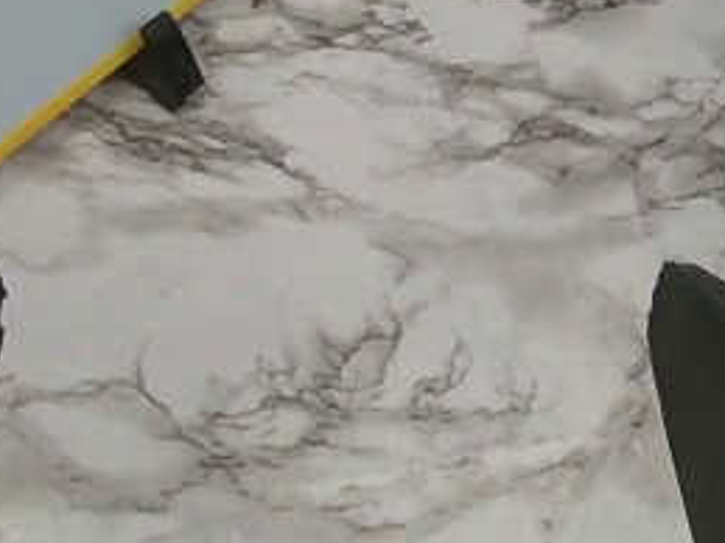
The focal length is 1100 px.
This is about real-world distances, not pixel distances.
Pixel x=278, y=258 from pixel x=216, y=163, distance?
4.3cm
Pixel x=494, y=365 from pixel x=393, y=474, distance?
5.8cm
Pixel x=146, y=519 from pixel x=205, y=527, distance?
1.9cm
What's the distance from my viewpoint to pixel x=393, y=474?
38.5cm
Estimate the camera's range to pixel x=205, y=527.
35.9cm
